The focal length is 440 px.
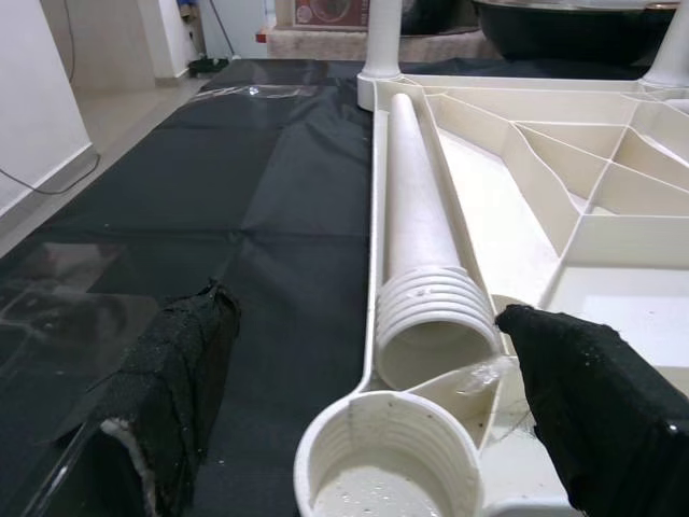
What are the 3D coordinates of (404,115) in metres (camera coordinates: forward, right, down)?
(0.428, 0.053, -0.139)

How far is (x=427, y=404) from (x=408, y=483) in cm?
2.9

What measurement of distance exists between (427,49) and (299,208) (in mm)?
887

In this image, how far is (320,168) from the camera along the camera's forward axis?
39.4 centimetres

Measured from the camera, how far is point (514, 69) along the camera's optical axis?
2.350 feet

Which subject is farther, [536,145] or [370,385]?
[536,145]

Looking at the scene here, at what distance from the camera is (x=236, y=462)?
0.553ft

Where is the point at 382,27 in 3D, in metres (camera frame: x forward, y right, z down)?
(0.501, 0.038, -0.265)

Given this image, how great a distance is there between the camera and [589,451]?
0.238 feet

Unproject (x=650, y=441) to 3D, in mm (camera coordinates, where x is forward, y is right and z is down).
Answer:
(62, 42, 25)

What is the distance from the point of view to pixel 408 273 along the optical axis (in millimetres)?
200

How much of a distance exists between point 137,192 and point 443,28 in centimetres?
96.1

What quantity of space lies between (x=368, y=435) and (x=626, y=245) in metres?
0.205

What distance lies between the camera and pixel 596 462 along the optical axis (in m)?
0.071

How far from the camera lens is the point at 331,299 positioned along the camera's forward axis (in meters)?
0.248

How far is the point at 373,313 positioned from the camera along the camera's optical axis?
0.185 metres

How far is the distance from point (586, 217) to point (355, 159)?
210 millimetres

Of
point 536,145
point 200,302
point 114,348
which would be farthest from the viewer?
point 536,145

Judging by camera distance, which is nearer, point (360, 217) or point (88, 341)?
point (88, 341)

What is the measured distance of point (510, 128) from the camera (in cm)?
40.1

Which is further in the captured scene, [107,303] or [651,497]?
[107,303]

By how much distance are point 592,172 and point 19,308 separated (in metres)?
0.391

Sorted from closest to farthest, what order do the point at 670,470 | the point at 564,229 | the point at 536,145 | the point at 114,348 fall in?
the point at 670,470, the point at 114,348, the point at 564,229, the point at 536,145
